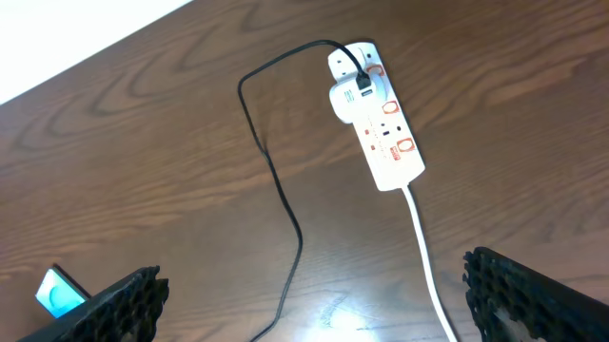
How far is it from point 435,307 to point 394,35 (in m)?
0.37

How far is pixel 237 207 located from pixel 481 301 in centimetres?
42.3

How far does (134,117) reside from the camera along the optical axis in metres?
0.54

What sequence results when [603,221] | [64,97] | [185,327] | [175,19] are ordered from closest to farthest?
1. [603,221]
2. [185,327]
3. [175,19]
4. [64,97]

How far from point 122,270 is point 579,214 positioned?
668mm

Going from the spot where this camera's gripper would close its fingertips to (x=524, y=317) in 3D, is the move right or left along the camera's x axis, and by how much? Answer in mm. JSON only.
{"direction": "right", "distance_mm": 48}

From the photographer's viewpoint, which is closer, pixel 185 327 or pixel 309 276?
pixel 309 276

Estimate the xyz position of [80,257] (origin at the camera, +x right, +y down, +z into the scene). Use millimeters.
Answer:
(-398, 159, 549)

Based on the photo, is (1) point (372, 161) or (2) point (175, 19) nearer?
(1) point (372, 161)

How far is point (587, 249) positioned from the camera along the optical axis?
1.176 ft

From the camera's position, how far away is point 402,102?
0.42m

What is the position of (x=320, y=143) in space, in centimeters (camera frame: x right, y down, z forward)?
(2.7, -3.7, 45.0)

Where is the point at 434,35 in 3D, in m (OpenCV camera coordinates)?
(0.185, -0.186, 0.426)

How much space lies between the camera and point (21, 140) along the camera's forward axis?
606 millimetres

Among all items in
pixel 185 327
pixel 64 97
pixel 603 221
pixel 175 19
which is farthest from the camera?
pixel 64 97

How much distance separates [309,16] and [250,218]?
1.055ft

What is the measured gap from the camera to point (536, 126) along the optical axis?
38.0 centimetres

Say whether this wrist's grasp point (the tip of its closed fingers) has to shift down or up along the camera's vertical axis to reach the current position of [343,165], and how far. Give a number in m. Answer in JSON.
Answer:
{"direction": "up", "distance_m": 0.040}

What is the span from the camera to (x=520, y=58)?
1.277ft

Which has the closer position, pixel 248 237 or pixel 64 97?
pixel 248 237

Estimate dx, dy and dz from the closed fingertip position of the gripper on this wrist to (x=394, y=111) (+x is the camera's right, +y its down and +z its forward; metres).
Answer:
(0.122, -0.111, 0.311)

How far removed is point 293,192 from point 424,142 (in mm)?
196

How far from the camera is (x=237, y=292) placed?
1.531 ft

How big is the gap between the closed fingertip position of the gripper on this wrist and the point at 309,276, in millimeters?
366

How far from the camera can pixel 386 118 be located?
0.41m

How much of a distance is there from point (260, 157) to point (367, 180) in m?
0.17

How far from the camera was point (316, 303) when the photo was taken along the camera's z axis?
435mm
